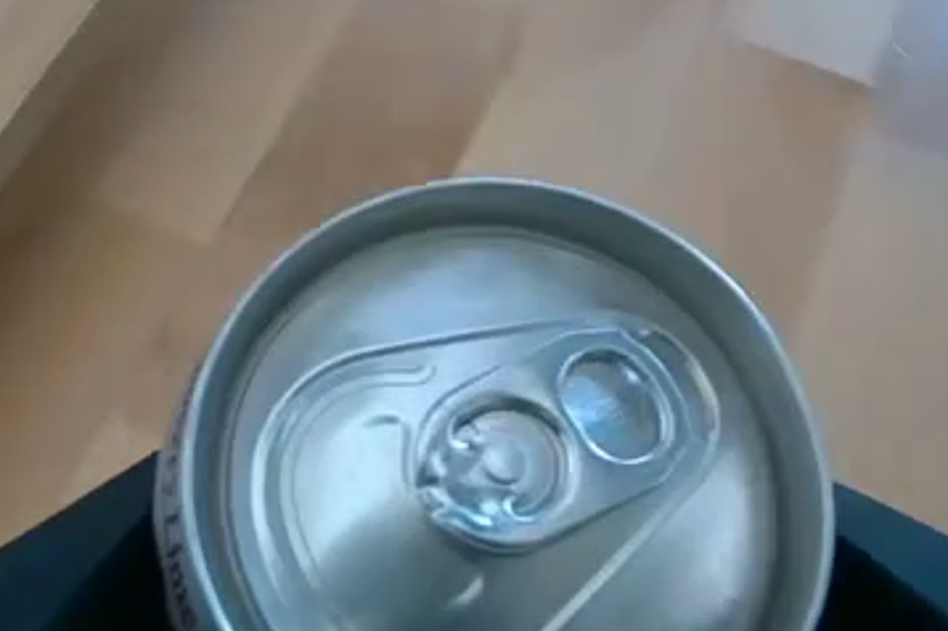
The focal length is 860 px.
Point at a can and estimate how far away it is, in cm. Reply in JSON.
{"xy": [496, 520], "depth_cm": 7.2}
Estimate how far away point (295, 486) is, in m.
0.075
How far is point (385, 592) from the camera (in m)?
0.072
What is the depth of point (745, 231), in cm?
21.7
